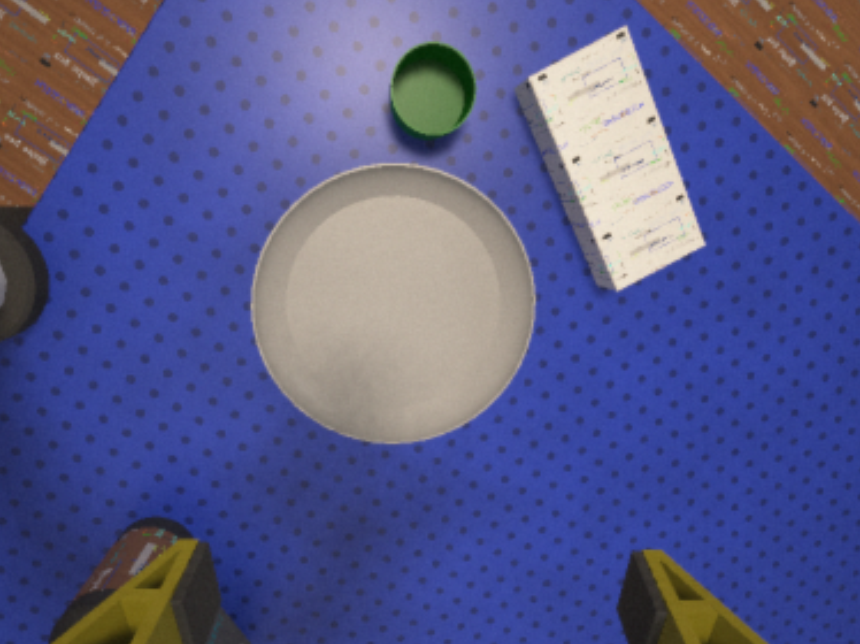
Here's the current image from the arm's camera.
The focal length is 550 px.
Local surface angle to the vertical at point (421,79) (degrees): 90
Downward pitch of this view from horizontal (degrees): 76
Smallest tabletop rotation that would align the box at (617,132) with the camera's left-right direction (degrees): 63
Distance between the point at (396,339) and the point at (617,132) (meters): 0.20
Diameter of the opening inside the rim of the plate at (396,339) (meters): 0.19
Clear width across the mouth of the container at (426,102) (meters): 0.05
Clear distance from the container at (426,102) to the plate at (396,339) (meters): 0.02
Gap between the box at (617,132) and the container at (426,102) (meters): 0.03
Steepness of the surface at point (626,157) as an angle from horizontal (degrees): 0
